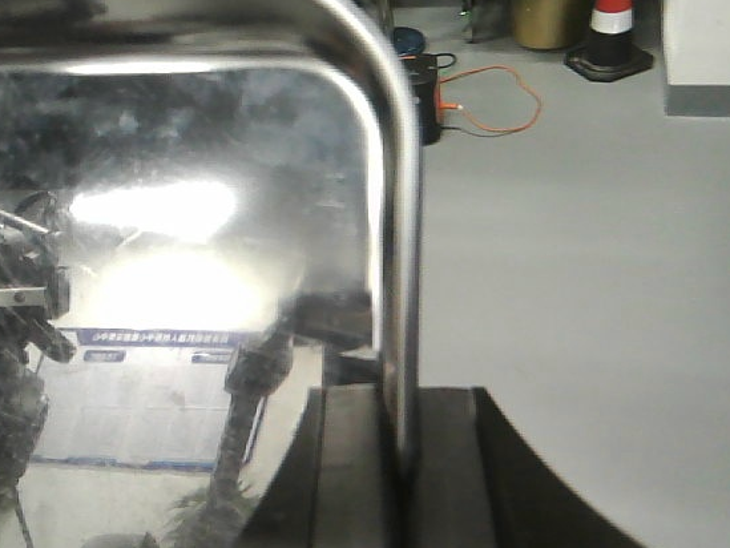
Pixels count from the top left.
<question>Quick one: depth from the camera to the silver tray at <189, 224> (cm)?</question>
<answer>17.1</answer>
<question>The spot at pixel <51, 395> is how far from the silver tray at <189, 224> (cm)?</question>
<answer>5.7</answer>
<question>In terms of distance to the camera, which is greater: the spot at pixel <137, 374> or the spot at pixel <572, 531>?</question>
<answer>spot at pixel <137, 374></answer>
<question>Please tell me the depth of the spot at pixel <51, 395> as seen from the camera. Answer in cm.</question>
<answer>17.4</answer>
